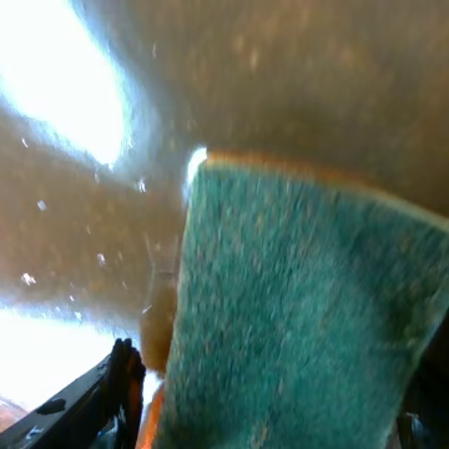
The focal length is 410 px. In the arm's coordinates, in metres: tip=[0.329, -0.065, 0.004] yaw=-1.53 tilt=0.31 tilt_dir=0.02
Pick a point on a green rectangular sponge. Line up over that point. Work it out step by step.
Green rectangular sponge: pixel (303, 311)
Going straight down, the gripper lands at: (264, 368)
Error right in the image ≈ 0.008 m
Error up in the image ≈ 0.018 m
Image right, in the arm's axes = (cos(yaw), sin(yaw)) = (cos(-1.53), sin(-1.53)) = (0.041, -0.999)
Image up, in the arm's axes = (-sin(yaw), cos(yaw)) = (0.999, 0.041)
Move = error right × image right + error up × image up = 0.008 × (0.041, -0.999) + 0.018 × (0.999, 0.041) = (0.018, -0.007) m
Target = tip + move = (0.329, -0.065) + (0.018, -0.007) = (0.347, -0.072) m
Distance to move = √(0.018² + (-0.007)²) = 0.019 m
Lined up before moving (within 0.02 m)? 0.019 < 0.02, so yes
